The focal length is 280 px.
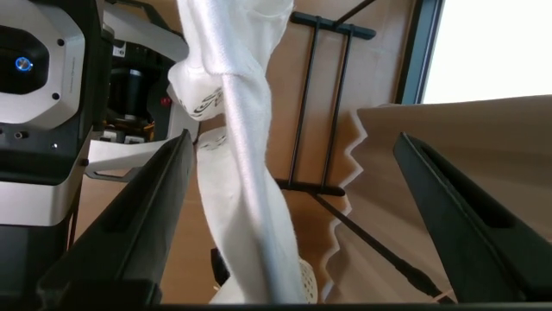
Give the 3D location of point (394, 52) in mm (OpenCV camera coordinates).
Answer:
(545, -470, 1274)

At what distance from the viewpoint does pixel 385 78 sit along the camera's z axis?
1289 mm

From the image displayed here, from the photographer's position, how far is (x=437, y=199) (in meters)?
0.10

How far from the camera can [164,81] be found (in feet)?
3.20

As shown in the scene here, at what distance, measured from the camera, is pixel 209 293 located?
136.8 centimetres

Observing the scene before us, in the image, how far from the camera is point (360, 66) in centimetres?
126.0

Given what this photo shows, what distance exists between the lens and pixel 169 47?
3.170 feet

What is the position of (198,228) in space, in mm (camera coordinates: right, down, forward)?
(-362, 346, 1310)

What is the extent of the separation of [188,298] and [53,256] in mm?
1181

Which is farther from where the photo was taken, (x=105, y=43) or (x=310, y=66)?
(x=310, y=66)

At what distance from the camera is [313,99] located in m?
1.26

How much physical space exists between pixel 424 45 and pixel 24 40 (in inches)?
54.09

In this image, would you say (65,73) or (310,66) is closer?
(65,73)

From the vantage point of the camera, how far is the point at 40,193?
0.32 m

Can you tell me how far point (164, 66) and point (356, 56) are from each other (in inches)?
32.03

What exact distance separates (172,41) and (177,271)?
102.9cm

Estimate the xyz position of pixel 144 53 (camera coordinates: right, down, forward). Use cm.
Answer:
(-45.5, -35.2, 95.7)

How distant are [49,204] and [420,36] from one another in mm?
1406

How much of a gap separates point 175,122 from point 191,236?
58.8 cm

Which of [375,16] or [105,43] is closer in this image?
[105,43]

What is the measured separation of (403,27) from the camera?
4.136ft
